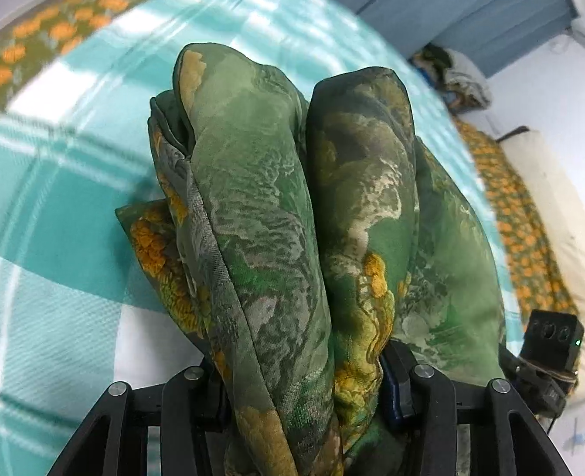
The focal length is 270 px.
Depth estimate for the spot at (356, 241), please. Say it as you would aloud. Eight centimetres
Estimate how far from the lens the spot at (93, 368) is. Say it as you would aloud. Ten centimetres
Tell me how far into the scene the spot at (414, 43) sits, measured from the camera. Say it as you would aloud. One hundred fifty-two centimetres
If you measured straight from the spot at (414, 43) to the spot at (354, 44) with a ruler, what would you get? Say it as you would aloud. One hundred forty-five centimetres
